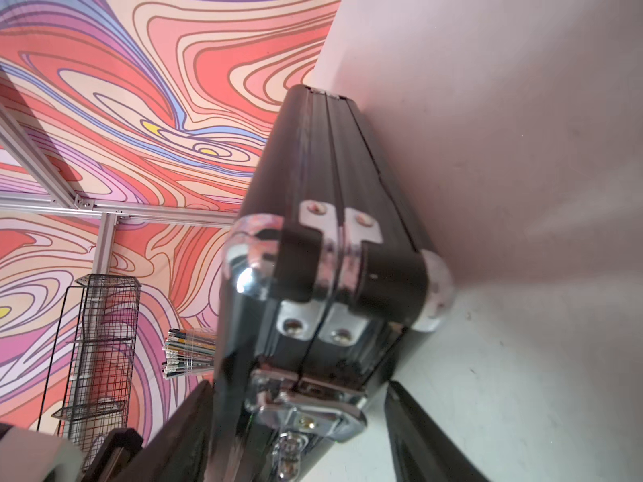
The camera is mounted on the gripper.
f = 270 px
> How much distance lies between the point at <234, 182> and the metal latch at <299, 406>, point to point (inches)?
25.2
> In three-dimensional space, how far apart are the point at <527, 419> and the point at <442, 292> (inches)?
3.0
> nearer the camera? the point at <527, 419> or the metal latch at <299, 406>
metal latch at <299, 406>
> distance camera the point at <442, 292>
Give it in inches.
3.0
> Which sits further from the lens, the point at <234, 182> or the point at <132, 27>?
point at <234, 182>
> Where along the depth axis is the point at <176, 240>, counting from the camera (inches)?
29.1
